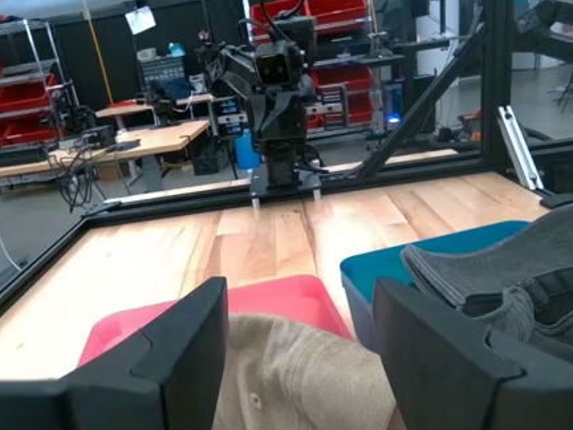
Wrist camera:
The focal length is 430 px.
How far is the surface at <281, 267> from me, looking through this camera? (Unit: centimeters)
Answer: 53.9 cm
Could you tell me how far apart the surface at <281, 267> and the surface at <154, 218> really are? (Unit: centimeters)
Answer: 35.1 cm
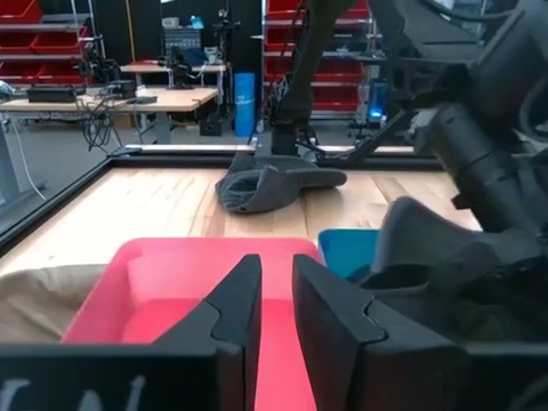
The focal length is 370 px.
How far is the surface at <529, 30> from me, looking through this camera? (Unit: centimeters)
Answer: 23.7 cm
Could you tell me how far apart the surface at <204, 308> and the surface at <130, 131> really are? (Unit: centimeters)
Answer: 362.4 cm
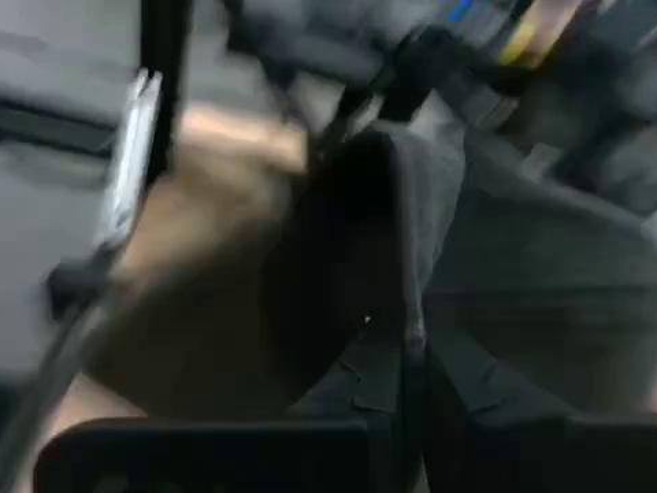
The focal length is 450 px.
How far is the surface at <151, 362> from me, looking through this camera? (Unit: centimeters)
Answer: 33.3 cm
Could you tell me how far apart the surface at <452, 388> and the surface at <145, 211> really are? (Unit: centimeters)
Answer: 42.3 cm
